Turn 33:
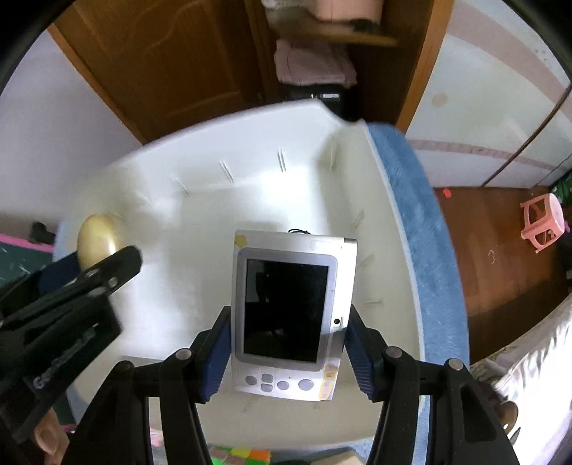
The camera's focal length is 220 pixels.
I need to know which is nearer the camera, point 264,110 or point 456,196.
It's point 264,110.
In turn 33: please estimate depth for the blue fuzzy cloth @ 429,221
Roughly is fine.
20 centimeters, roughly.
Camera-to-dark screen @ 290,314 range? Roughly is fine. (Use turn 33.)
Around 10 centimeters.
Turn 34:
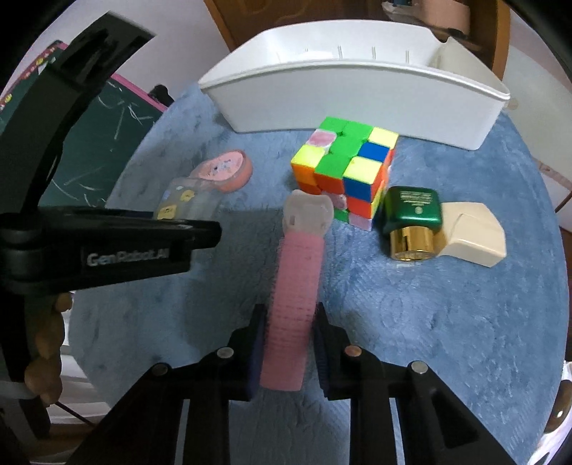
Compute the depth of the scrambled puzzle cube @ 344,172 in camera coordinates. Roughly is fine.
Its depth is about 11 centimeters.
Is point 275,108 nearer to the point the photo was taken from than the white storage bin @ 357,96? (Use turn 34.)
no
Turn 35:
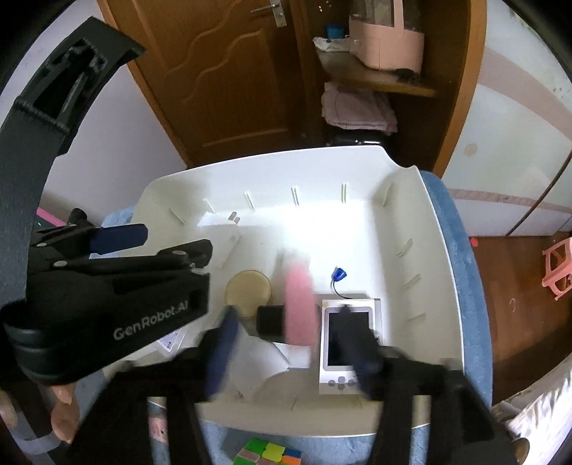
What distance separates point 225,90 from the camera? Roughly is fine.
The depth is 84 centimeters.
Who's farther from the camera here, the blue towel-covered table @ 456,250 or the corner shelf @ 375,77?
The corner shelf is further.
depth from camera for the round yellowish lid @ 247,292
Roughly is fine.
Looks like 22 centimeters.
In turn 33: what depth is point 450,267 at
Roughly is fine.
It's 18 centimeters away.
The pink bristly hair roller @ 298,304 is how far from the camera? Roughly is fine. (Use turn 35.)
Its depth is about 18 centimeters.
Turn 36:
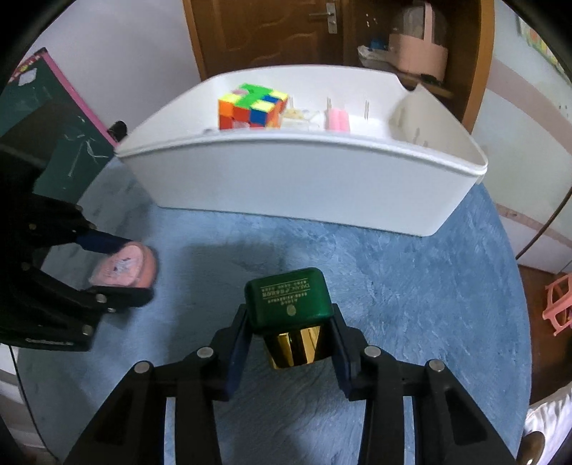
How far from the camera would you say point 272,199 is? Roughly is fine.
Close to 16 centimeters.
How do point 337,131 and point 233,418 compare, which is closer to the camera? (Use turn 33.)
Point 233,418 sits closer.
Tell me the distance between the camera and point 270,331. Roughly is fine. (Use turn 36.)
9 centimeters or so.
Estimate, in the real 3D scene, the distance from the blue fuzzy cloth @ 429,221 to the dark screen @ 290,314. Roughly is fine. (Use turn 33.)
They're about 19 centimeters apart.
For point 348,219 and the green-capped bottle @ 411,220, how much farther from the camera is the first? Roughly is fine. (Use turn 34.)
I'd say 3 centimeters.
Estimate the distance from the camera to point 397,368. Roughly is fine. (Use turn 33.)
It's about 6 centimeters away.
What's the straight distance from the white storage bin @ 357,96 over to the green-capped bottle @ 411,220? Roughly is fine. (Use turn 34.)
12 centimeters
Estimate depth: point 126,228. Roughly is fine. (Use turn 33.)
Approximately 23 centimeters.
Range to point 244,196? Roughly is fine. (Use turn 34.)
Close to 19 centimeters.
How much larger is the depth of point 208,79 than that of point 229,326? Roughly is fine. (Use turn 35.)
Roughly 68 centimeters farther from the camera.
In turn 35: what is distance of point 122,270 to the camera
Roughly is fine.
Looks like 7 centimeters.
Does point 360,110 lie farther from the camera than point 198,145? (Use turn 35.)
no
